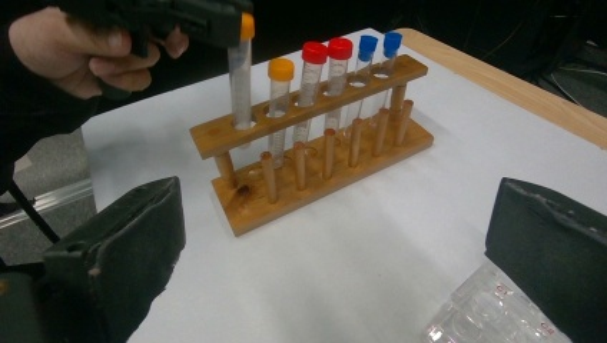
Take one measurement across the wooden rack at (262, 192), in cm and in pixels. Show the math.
Real span ≈ 22.8 cm
Edges: (211, 183), (405, 99)
Span in pixels = √((405 − 211)² + (183 − 99)²) = 211 px
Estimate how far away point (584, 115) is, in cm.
41.4
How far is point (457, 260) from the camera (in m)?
0.26
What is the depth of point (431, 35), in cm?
143.8
